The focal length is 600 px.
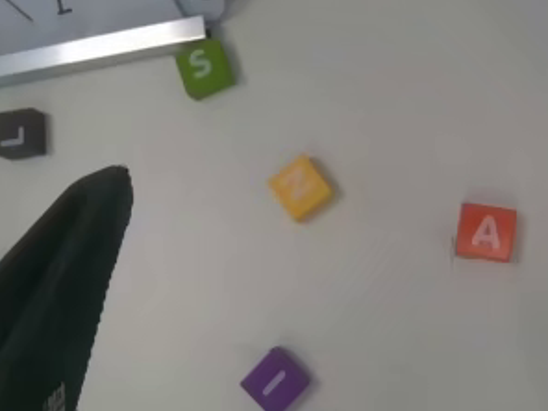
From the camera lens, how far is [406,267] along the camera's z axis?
1.156 ft

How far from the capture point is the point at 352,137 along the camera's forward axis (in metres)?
0.371

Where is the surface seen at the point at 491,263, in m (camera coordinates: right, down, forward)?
(0.126, 0.034, 0.341)

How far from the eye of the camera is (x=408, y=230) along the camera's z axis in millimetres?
355

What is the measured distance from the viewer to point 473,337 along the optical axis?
338 mm

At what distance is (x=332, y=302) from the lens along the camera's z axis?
360mm

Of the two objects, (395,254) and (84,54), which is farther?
(84,54)

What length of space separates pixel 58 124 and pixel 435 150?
0.835 ft

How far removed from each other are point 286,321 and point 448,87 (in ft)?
0.567

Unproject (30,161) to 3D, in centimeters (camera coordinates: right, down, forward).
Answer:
(-16.7, -3.0, 42.3)

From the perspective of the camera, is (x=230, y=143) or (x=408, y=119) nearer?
(x=408, y=119)

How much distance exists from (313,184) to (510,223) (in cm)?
11.3

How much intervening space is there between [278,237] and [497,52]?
174mm

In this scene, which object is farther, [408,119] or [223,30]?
[223,30]

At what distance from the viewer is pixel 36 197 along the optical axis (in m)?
0.419

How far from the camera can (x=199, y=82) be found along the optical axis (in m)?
0.384

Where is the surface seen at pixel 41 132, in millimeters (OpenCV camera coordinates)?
(-157, -49, 416)

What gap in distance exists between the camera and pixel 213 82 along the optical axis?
383mm

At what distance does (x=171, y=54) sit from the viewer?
15.94 inches

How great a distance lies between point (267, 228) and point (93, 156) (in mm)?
132

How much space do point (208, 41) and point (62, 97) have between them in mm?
115
